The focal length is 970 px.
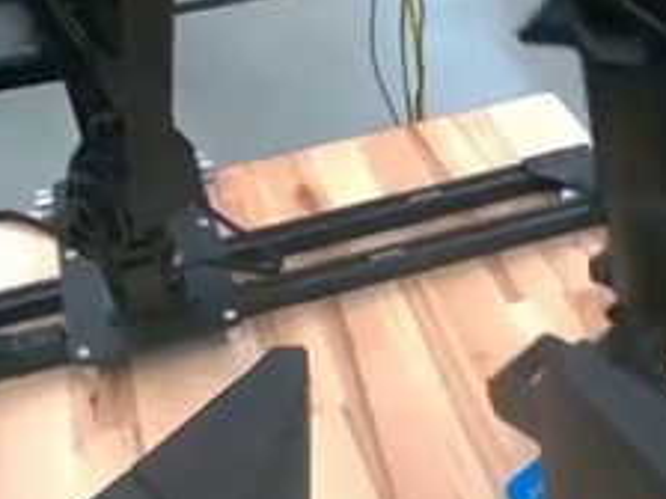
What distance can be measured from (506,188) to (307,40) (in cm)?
192.4

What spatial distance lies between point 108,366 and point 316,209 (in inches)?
8.48

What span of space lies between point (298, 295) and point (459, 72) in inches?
72.25

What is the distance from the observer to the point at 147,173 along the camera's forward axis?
24.03 inches

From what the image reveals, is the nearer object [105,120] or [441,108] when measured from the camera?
[105,120]

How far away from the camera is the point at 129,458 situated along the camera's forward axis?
64.5 cm

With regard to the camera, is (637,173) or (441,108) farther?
(441,108)

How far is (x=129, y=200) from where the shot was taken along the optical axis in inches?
24.34

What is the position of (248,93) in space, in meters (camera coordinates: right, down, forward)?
(-0.215, -0.400, 2.459)

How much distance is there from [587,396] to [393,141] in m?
0.785

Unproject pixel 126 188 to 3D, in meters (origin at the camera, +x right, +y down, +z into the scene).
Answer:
(-0.131, -0.039, 0.612)

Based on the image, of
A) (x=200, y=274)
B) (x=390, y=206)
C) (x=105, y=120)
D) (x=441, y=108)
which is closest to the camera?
(x=105, y=120)

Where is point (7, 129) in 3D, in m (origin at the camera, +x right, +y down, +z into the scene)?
(-0.794, -0.295, 2.353)

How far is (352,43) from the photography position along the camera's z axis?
8.533 ft

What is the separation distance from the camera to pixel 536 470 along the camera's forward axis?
0.554 metres

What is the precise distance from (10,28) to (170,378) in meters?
0.448

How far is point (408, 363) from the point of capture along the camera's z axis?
0.685 meters

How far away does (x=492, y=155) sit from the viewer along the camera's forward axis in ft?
2.750

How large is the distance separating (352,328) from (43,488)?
0.788 feet

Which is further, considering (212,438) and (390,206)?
(390,206)

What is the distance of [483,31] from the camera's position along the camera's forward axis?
2603 millimetres

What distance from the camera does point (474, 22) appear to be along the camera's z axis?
2.648 meters

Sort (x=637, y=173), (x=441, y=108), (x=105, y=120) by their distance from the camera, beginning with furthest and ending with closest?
(x=441, y=108) → (x=105, y=120) → (x=637, y=173)
